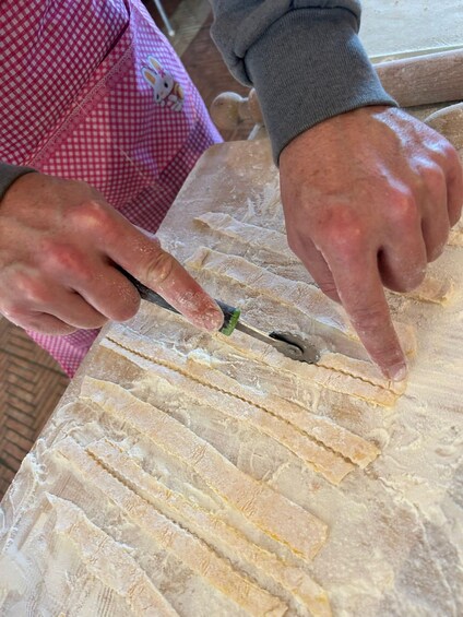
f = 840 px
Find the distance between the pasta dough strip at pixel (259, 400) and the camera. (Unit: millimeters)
about 558 millimeters
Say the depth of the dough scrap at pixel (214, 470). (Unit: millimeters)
about 545 millimeters
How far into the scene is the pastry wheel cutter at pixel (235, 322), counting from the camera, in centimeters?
about 54.8 centimeters
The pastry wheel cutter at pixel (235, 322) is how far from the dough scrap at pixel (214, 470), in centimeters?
about 9.7 centimeters
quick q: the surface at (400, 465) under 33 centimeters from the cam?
nope
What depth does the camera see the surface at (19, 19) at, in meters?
about 0.603 meters
